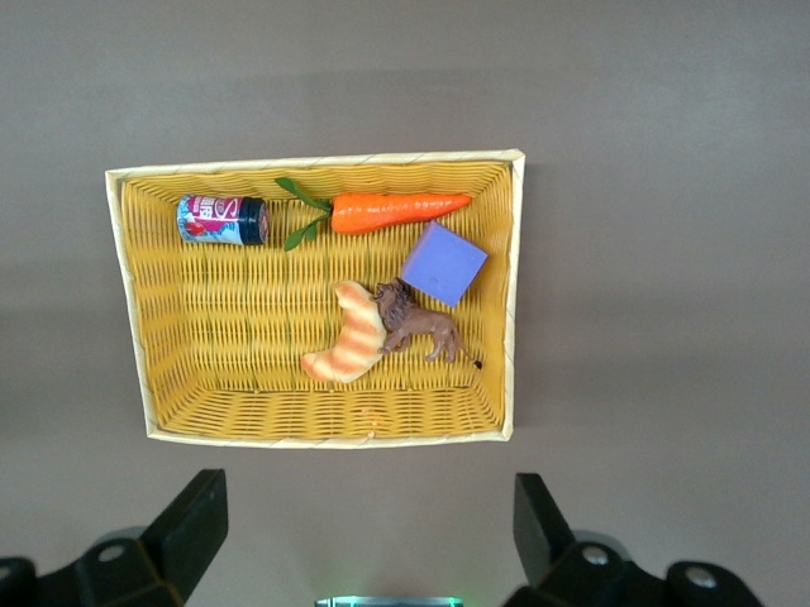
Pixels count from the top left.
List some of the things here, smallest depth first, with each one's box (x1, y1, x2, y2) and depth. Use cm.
purple block: [401, 221, 487, 307], 46.9 cm
small cylindrical container: [177, 195, 270, 245], 46.9 cm
orange carrot: [332, 193, 472, 235], 48.2 cm
brown lion figurine: [373, 278, 481, 368], 51.2 cm
toy croissant: [300, 281, 387, 383], 51.4 cm
yellow wicker basket: [106, 149, 524, 448], 55.0 cm

